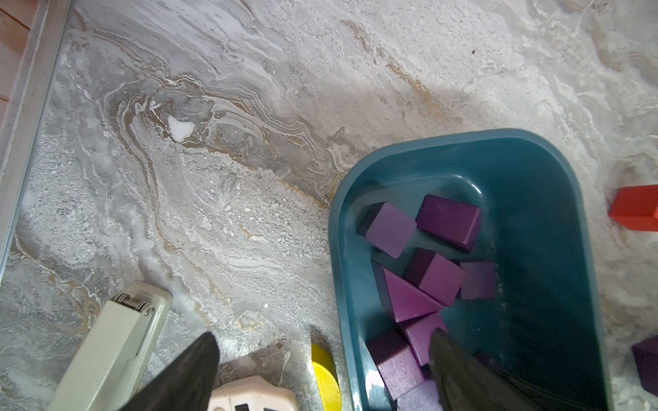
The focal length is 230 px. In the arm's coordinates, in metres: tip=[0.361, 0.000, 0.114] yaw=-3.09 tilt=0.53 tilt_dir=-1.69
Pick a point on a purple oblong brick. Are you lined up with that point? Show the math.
Purple oblong brick: pixel (449, 219)
Going straight down, the gripper lands at: (312, 280)
Gap right in the picture ≈ 0.111 m
Gap up in the picture ≈ 0.047 m
Picture right, in the arm's axes = (cos(yaw), sin(yaw)) = (cos(-3.09), sin(-3.09)) = (-0.999, -0.052)
Picture up, in the arm's axes = (-sin(yaw), cos(yaw)) = (0.052, -0.999)
Move = gap right × picture right + gap up × picture up = 0.111 × (-0.999, -0.052) + 0.047 × (0.052, -0.999) = (-0.108, -0.053) m
Goal = tip + move = (0.361, 0.000) + (-0.108, -0.053) = (0.253, -0.053) m
Length of the move = √((-0.108)² + (-0.053)²) = 0.120 m
Lined up (within 0.02 m)? 0.120 ≥ 0.02, so no
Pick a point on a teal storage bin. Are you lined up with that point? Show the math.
Teal storage bin: pixel (501, 170)
Going straight down, the gripper lands at: (312, 280)
Gap right in the picture ≈ 0.145 m
Gap up in the picture ≈ 0.082 m
Picture right, in the arm's axes = (cos(yaw), sin(yaw)) = (cos(-3.09), sin(-3.09)) = (-0.999, -0.052)
Picture up, in the arm's axes = (-sin(yaw), cos(yaw)) = (0.052, -0.999)
Move = gap right × picture right + gap up × picture up = 0.145 × (-0.999, -0.052) + 0.082 × (0.052, -0.999) = (-0.141, -0.089) m
Goal = tip + move = (0.361, 0.000) + (-0.141, -0.089) = (0.220, -0.089) m
Length of the move = √((-0.141)² + (-0.089)²) = 0.167 m
Lined up (within 0.02 m)? 0.167 ≥ 0.02, so no
